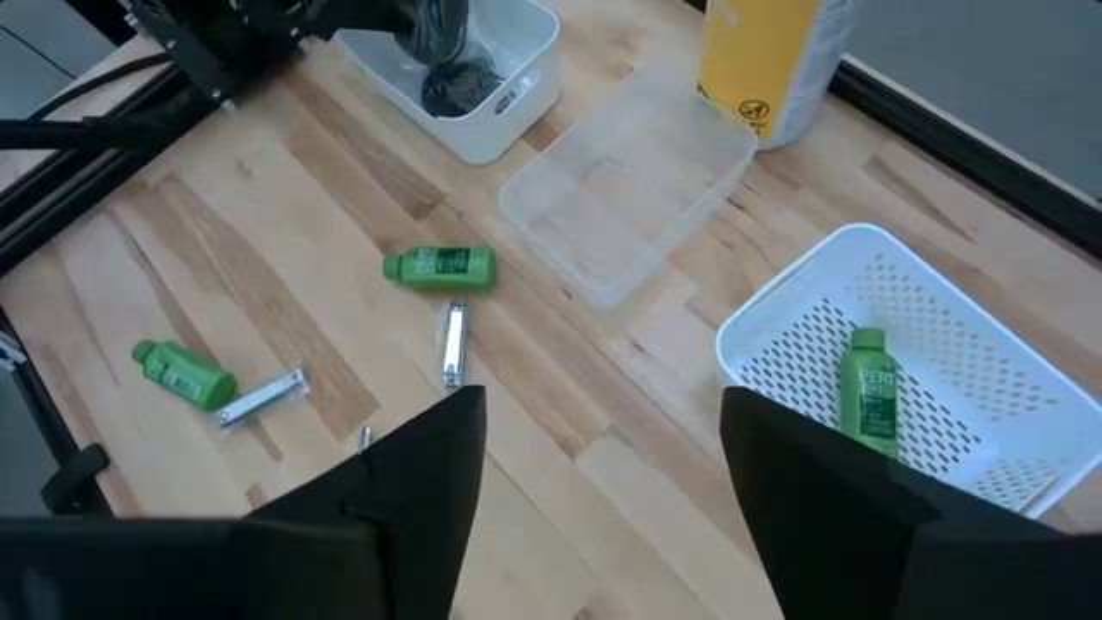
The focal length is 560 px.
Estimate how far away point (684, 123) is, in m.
0.513
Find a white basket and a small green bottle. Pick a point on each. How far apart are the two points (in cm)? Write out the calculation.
White basket: pixel (1001, 422), depth ≈ 38.7 cm
Small green bottle: pixel (190, 376), depth ≈ 48.2 cm
Offset across the image ≈ 63.2 cm
Depth offset = 48.2 − 38.7 = 9.5 cm
Straight-line distance = √(offset across the image² + depth offset²) = √(63.2² + 9.5²) = 63.9 cm
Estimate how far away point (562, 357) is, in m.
0.467
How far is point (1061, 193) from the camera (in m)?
0.446
